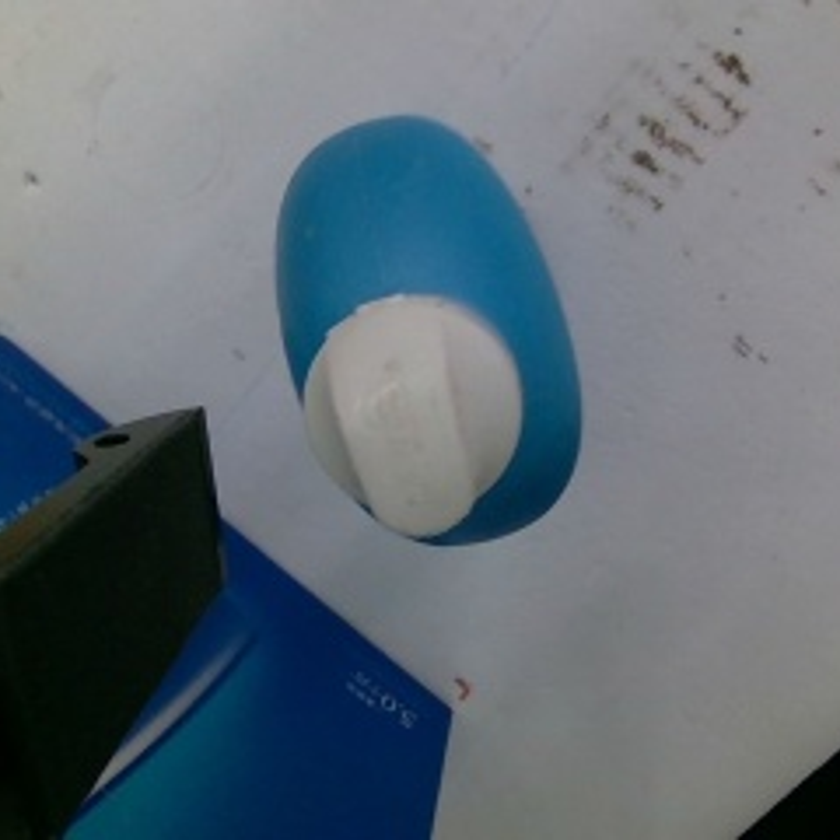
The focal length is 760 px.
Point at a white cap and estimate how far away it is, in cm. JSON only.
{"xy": [411, 383], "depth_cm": 10.8}
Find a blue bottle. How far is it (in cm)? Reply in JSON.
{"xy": [421, 309], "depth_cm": 11.4}
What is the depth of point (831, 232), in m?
0.289
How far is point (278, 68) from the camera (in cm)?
27.9
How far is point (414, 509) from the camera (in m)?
0.112
